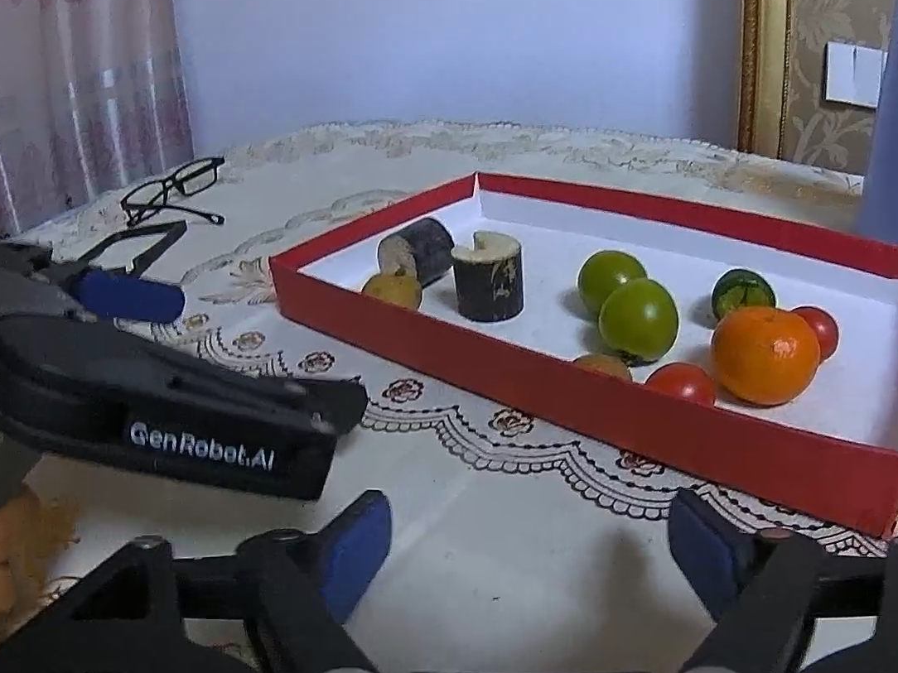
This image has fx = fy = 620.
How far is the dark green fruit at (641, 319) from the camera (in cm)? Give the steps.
Actual size ~ 3.5 cm
Edges: (605, 299), (676, 338)
Size in the image = sqrt((676 - 605)**2 + (338 - 299)**2) = 81 px
Depth = focal length * actual size / size in the image = 620 * 3.5 / 81 = 26.8 cm
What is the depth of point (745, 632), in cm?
6.6
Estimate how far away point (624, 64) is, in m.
0.955
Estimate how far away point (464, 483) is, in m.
0.212
